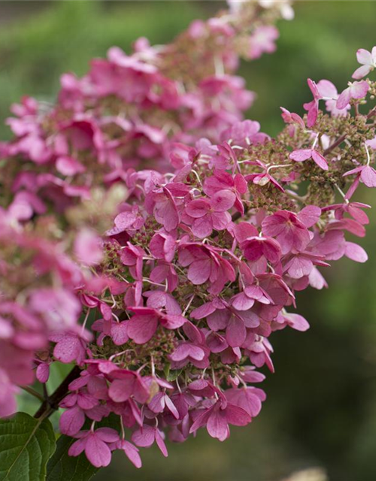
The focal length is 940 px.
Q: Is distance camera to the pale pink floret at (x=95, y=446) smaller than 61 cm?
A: yep
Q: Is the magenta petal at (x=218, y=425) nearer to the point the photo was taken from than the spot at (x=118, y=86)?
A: yep
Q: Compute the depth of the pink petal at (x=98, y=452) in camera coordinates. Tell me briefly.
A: The depth is 42.7 cm.
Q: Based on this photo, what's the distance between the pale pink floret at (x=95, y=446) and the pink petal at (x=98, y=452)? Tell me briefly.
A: I'd say 0.3 cm.
